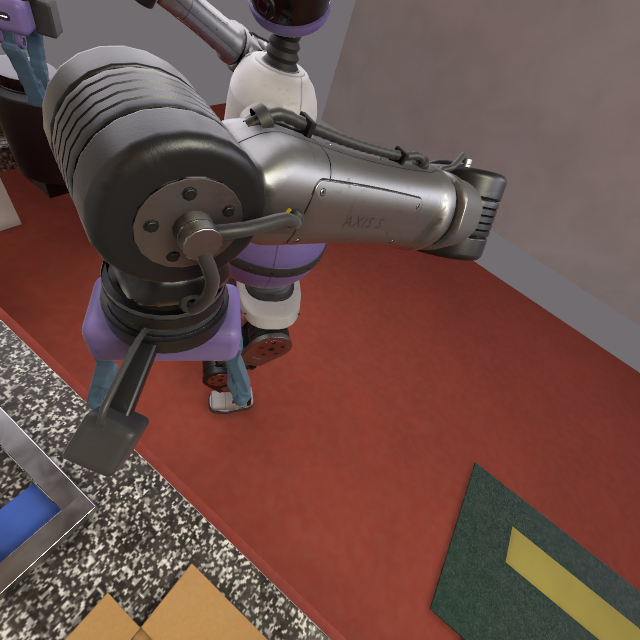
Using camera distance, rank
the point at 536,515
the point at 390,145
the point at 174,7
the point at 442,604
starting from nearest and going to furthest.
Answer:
1. the point at 174,7
2. the point at 442,604
3. the point at 536,515
4. the point at 390,145

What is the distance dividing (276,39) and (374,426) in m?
1.556

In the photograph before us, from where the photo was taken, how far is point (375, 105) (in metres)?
3.417

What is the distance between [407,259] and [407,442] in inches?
59.04

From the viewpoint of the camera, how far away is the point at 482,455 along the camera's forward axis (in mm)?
1786

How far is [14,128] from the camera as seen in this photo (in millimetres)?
958

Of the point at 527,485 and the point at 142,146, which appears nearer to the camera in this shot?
the point at 142,146

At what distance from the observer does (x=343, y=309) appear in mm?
2121

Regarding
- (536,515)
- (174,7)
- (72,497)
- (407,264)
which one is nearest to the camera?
(72,497)

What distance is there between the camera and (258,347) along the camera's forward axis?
1.085 meters

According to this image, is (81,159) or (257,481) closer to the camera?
(81,159)

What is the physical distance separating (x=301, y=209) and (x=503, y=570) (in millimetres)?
1904

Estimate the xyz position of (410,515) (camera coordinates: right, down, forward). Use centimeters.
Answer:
(40.5, 87.4, 148.5)

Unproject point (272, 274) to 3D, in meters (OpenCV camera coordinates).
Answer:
(-0.120, -0.115, 0.838)

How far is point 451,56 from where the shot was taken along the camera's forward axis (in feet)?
9.420

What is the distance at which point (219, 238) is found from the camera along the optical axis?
124mm

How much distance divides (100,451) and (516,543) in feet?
6.464

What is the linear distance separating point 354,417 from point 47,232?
1913 millimetres

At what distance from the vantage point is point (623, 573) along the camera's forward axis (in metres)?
1.628

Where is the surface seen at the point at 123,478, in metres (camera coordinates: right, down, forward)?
(-0.298, 0.241, 0.504)

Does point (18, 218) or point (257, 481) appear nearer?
point (257, 481)

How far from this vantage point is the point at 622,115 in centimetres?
250.5

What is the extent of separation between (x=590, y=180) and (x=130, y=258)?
3754mm
